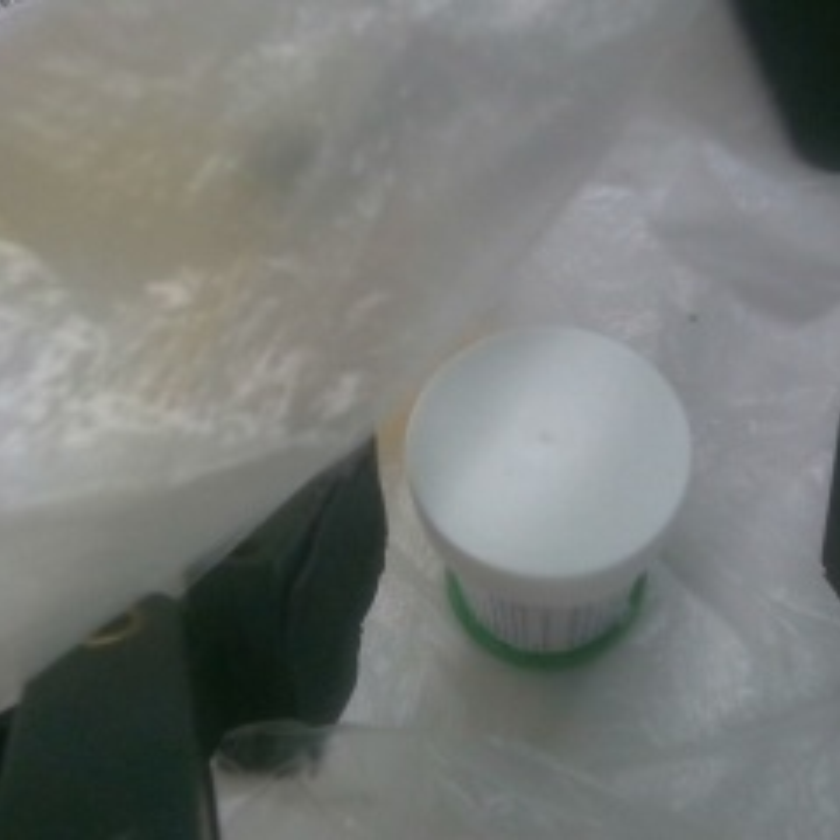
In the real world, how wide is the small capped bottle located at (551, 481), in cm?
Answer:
4.2 cm.
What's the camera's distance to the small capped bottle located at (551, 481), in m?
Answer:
0.106 m.
